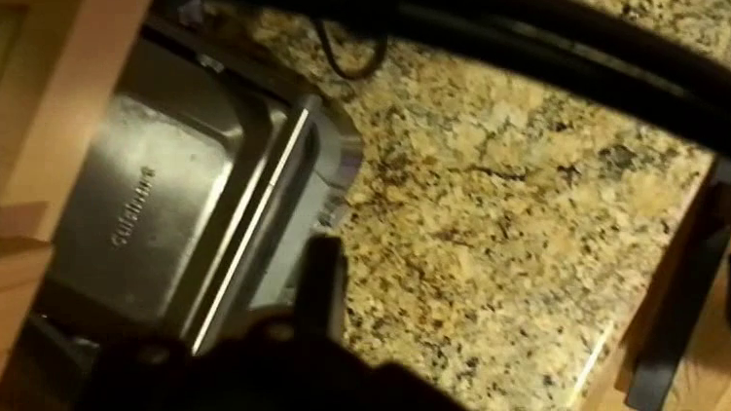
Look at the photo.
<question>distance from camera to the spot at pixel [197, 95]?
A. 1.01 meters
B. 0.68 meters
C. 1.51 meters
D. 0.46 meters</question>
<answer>B.</answer>
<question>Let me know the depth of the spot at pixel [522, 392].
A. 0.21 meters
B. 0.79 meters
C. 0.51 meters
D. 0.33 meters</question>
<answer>B.</answer>
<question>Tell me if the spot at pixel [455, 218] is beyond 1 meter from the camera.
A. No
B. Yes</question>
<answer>A.</answer>
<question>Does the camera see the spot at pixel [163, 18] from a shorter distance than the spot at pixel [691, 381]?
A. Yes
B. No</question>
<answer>A.</answer>
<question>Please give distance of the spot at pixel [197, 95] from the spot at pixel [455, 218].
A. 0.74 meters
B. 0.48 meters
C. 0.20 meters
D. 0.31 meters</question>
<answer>D.</answer>
